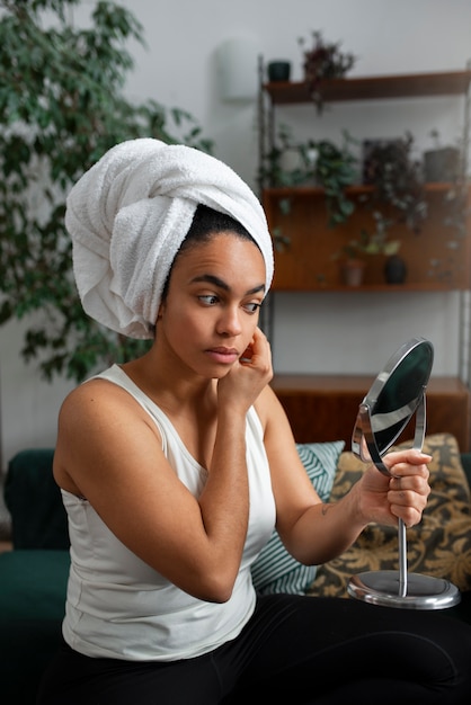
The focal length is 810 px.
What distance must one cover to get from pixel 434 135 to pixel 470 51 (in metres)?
0.45

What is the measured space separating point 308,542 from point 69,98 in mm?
2492

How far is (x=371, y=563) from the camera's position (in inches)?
70.1

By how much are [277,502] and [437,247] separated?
2652 mm

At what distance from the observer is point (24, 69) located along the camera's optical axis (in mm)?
2758

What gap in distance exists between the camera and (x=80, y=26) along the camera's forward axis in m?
3.96

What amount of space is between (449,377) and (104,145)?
1.89m

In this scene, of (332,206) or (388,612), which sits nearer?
(388,612)

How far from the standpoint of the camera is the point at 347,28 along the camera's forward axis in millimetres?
3730

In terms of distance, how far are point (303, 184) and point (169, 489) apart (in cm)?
279

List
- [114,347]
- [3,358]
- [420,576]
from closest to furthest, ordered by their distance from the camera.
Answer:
[420,576] < [114,347] < [3,358]

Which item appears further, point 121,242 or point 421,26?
point 421,26

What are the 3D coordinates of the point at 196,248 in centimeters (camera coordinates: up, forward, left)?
(15, 114, 6)

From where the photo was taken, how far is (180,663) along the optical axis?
114 cm

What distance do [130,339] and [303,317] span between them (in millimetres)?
996

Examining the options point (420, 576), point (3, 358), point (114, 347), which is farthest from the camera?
point (3, 358)

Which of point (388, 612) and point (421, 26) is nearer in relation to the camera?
point (388, 612)

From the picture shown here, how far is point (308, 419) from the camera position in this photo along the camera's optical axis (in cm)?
341

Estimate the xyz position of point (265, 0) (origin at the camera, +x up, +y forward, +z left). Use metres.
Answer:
(1.66, 3.79, -0.14)

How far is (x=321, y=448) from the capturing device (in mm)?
1930

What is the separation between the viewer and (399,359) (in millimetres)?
883

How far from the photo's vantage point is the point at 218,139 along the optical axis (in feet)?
12.8

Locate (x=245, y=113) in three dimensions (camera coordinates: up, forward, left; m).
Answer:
(1.15, 3.88, -0.05)
